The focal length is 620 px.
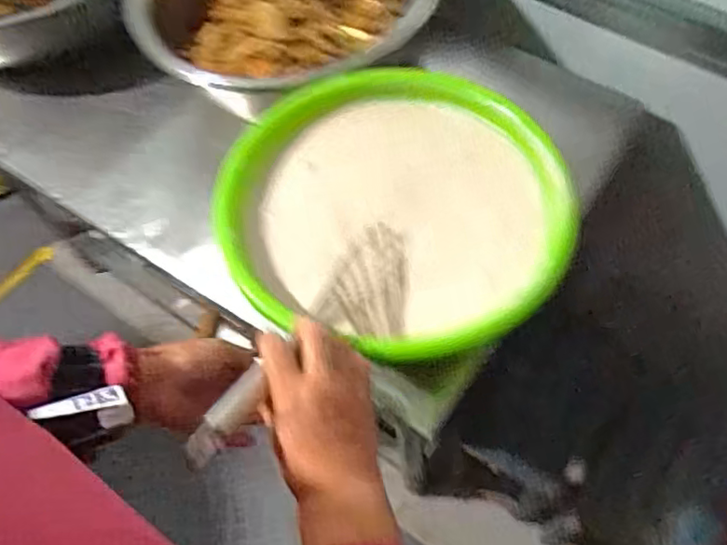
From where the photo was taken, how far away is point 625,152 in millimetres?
909

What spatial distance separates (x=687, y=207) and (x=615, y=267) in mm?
149

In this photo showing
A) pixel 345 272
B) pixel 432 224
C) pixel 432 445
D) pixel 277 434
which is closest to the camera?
pixel 277 434

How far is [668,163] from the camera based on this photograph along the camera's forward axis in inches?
35.77

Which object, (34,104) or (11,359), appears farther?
(34,104)

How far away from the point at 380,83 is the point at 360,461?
0.47 meters

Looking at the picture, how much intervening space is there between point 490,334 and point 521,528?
839 mm

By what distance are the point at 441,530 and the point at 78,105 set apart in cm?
102.5

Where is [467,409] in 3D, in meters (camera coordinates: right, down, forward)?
(0.198, 0.257, 1.137)

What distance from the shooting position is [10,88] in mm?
966

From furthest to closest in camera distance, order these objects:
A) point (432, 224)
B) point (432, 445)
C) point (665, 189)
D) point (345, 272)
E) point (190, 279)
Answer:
1. point (432, 445)
2. point (665, 189)
3. point (190, 279)
4. point (432, 224)
5. point (345, 272)

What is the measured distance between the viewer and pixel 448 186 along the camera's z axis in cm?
72.6

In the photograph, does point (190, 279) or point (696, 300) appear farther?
point (696, 300)

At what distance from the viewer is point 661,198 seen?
94.3cm

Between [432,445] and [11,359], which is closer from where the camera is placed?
[11,359]

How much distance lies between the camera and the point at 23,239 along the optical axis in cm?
176.0

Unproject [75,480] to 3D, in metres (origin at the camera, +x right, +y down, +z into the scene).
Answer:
(-0.158, 0.116, 0.352)

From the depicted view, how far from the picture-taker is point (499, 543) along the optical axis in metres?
1.24

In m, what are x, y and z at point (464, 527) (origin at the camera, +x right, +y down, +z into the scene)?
(0.217, 0.538, 1.268)

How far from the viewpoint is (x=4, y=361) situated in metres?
0.48

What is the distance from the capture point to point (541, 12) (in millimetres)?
901

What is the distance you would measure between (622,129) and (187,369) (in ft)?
2.30

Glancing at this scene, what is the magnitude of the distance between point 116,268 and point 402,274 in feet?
3.58
